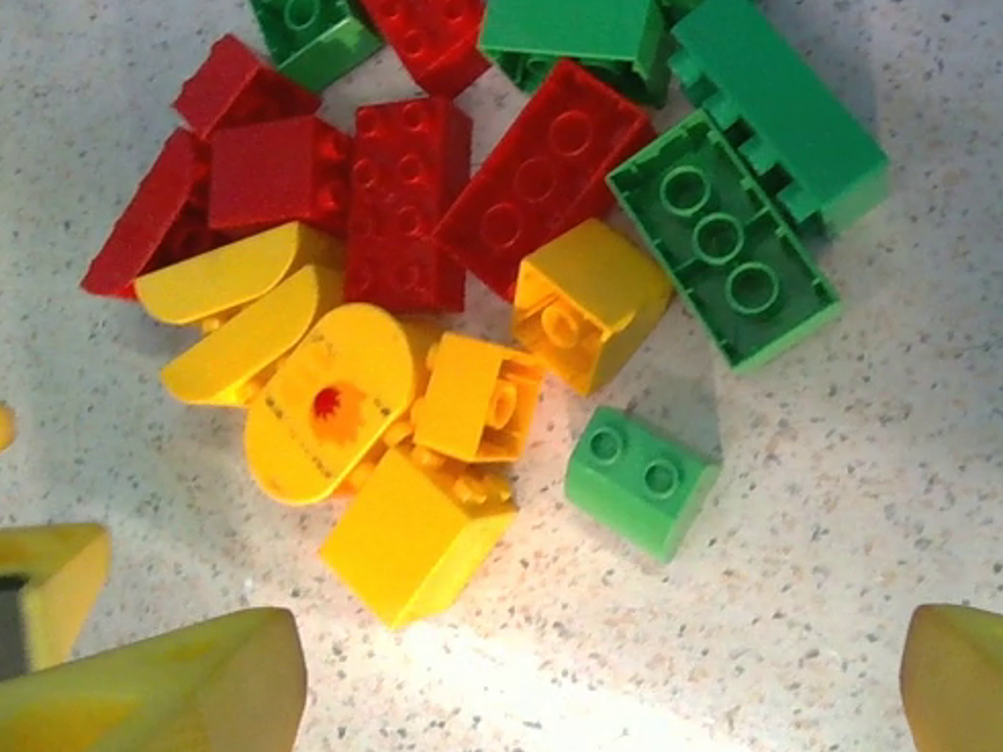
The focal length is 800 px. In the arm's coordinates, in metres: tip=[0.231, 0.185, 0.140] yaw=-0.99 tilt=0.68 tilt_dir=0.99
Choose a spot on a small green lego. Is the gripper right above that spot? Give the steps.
Small green lego: at (812, 154)
Going straight down, the gripper lands at: (748, 552)
Error right in the image ≈ 0.023 m
Error up in the image ≈ 0.096 m
Image right, in the arm's axes = (cos(yaw), sin(yaw)) = (cos(-0.99), sin(-0.99)) = (0.549, -0.836)
Image up, in the arm's axes = (-sin(yaw), cos(yaw)) = (0.836, 0.549)
Move = error right × image right + error up × image up = 0.023 × (0.549, -0.836) + 0.096 × (0.836, 0.549) = (0.093, 0.033) m
New position = tip + move = (0.231, 0.185) + (0.093, 0.033) = (0.324, 0.218) m
Length of the move = √(0.093² + 0.033²) = 0.099 m
Lined up (within 0.02 m)? 0.099 ≥ 0.02, so no
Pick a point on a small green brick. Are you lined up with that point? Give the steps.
Small green brick: at (642, 485)
Going straight down, the gripper lands at: (748, 552)
Error right in the image ≈ -0.021 m
Error up in the image ≈ 0.019 m
Image right, in the arm's axes = (cos(yaw), sin(yaw)) = (cos(-0.99), sin(-0.99)) = (0.549, -0.836)
Image up, in the arm's axes = (-sin(yaw), cos(yaw)) = (0.836, 0.549)
Move = error right × image right + error up × image up = -0.021 × (0.549, -0.836) + 0.019 × (0.836, 0.549) = (0.004, 0.028) m
New position = tip + move = (0.231, 0.185) + (0.004, 0.028) = (0.235, 0.213) m
Length of the move = √(0.004² + 0.028²) = 0.028 m
Lined up (within 0.02 m)? 0.028 ≥ 0.02, so no
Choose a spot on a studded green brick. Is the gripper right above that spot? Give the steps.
Studded green brick: at (742, 272)
Going straight down, the gripper lands at: (748, 552)
Error right in the image ≈ 0.004 m
Error up in the image ≈ 0.072 m
Image right, in the arm's axes = (cos(yaw), sin(yaw)) = (cos(-0.99), sin(-0.99)) = (0.549, -0.836)
Image up, in the arm's axes = (-sin(yaw), cos(yaw)) = (0.836, 0.549)
Move = error right × image right + error up × image up = 0.004 × (0.549, -0.836) + 0.072 × (0.836, 0.549) = (0.062, 0.036) m
New position = tip + move = (0.231, 0.185) + (0.062, 0.036) = (0.293, 0.221) m
Length of the move = √(0.062² + 0.036²) = 0.072 m
Lined up (within 0.02 m)? 0.072 ≥ 0.02, so no
